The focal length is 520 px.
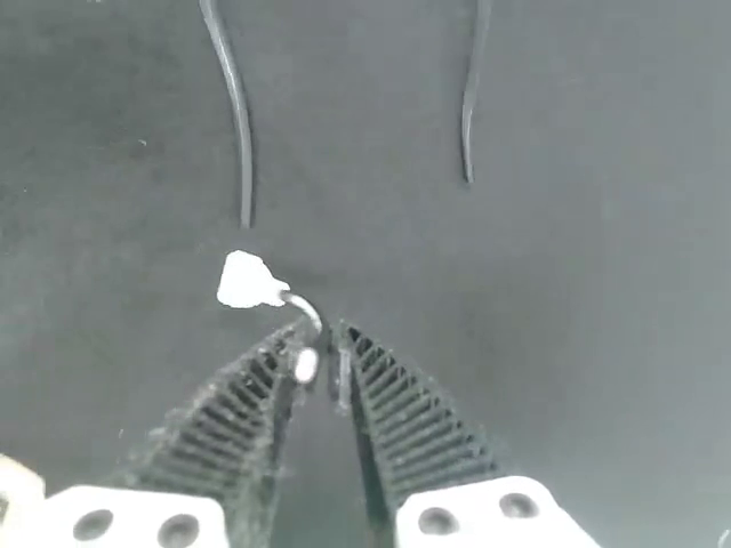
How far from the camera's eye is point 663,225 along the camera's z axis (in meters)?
0.333

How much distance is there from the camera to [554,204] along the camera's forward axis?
30.4 centimetres

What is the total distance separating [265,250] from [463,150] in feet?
0.387

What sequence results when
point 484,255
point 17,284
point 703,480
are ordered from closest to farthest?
point 17,284 < point 484,255 < point 703,480

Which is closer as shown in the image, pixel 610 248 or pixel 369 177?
pixel 369 177

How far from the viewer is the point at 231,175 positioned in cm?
24.6

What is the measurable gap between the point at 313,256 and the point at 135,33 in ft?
0.415

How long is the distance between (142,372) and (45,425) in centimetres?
4.9

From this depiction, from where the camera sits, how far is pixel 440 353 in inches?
12.01

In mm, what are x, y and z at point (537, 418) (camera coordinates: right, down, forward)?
(116, 99, 338)

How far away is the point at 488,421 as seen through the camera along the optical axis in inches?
12.89

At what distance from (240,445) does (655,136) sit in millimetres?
320

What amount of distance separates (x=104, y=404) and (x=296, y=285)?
0.355 feet

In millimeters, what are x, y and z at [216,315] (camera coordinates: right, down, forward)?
(-71, 25, 259)

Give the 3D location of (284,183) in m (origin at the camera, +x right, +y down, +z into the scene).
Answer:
(-0.036, -0.041, 0.254)

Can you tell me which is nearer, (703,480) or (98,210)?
(98,210)

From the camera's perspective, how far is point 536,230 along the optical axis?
30.5cm

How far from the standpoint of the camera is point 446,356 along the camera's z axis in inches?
12.07

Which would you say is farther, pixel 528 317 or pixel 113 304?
pixel 528 317

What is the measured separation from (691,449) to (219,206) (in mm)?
389

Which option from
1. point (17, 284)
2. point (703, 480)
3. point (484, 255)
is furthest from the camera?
point (703, 480)

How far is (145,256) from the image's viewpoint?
0.243 metres

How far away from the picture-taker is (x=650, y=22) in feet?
0.970
